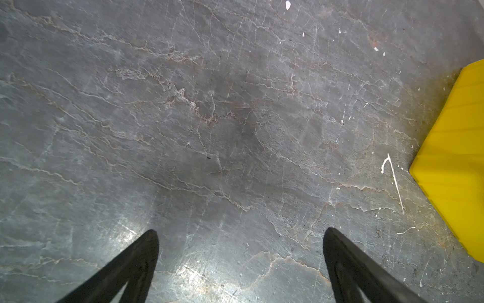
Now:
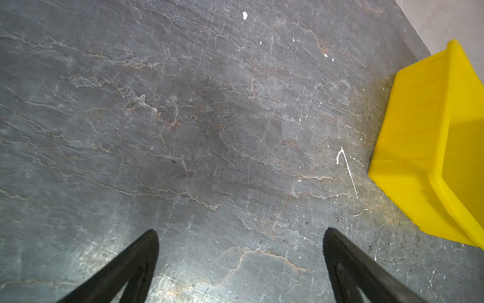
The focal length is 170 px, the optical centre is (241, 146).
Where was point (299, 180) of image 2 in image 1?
[338, 188]
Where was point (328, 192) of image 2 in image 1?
[369, 203]
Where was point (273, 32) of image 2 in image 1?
[317, 23]
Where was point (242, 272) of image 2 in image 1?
[271, 279]
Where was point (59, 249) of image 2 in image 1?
[103, 233]
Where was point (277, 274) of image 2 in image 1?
[307, 286]
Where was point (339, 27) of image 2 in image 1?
[393, 17]
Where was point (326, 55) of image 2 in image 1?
[376, 49]
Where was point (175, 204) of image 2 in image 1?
[208, 201]
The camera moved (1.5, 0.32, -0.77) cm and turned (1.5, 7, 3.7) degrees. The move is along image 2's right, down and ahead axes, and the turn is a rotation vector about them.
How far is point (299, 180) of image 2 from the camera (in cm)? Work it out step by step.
Same point in image 1: (338, 188)
Lens distortion: small
Without the rotation = (338, 188) rotated by (-1.5, -7, -3.7) degrees = (315, 185)
Shift in x = 315 - 299 = 16 px
Pixels from centre = 315 - 241 = 74 px
Depth = (focal length * move right - pixels from centre * move ahead) / shift = (170 * 1.5 - 74 * (-0.77)) / 16 = (255 - (-56.98)) / 16 = 311.98 / 16 = 19.5 cm
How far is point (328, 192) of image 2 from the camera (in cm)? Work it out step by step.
Same point in image 1: (369, 203)
Lens distortion: small
Without the rotation = (369, 203) rotated by (-1.5, -7, -3.7) degrees = (343, 196)
Shift in x = 343 - 328 = 15 px
Pixels from centre = 343 - 241 = 102 px
Depth = (focal length * move right - pixels from centre * move ahead) / shift = (170 * 1.5 - 102 * (-0.77)) / 15 = (255 - (-78.54)) / 15 = 333.54 / 15 = 22.2 cm
